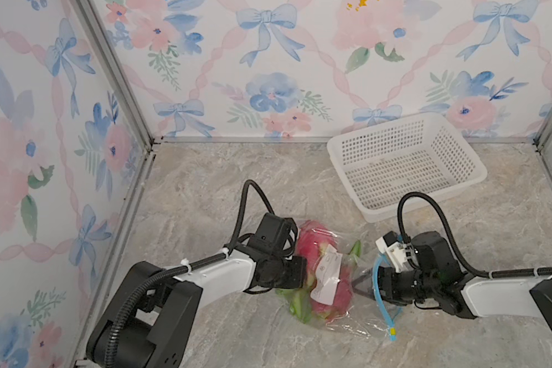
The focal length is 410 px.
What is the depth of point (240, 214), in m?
0.699
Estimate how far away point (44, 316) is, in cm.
80.6
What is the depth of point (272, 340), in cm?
86.6
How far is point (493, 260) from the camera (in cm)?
98.1
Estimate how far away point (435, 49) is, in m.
1.040
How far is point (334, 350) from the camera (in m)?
0.855
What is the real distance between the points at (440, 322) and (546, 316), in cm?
40.4
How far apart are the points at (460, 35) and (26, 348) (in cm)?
113.3
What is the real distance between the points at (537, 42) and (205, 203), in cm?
93.2
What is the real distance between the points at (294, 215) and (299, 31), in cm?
45.4
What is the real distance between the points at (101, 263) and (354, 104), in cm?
77.8
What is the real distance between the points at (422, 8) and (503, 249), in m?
0.601
